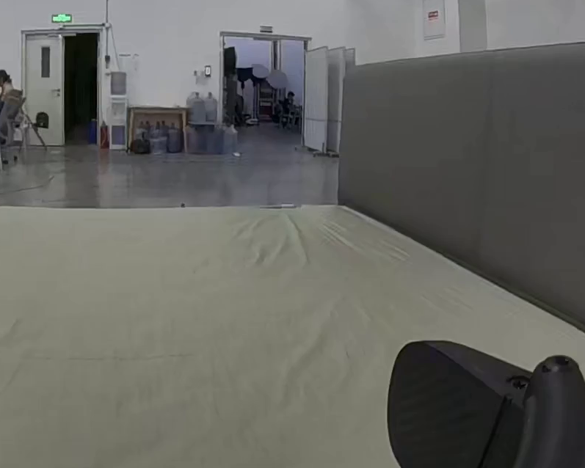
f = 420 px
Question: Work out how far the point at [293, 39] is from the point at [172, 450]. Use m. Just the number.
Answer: 7.959

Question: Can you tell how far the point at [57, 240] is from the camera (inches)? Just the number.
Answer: 37.7

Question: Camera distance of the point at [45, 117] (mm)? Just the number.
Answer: 5963

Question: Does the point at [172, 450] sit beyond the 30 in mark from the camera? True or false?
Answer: False

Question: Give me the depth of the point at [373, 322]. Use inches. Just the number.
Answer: 29.8

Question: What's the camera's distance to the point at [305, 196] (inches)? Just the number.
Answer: 168.5

